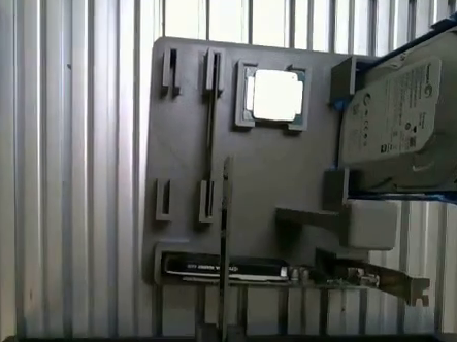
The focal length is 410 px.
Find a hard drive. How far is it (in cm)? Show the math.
Position in the image: (419, 124)
Opposite edges: (418, 45), (421, 192)
Size in pixels = √((421 - 418)² + (192 - 45)²) = 147 px
Physical size ≈ 9.7 cm
Distance from the camera = focal length · physical size / size in pixels = 410 · 9.7 / 147 = 27.1 cm
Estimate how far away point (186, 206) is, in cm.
35.5
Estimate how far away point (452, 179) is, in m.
0.23
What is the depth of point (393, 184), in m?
0.29
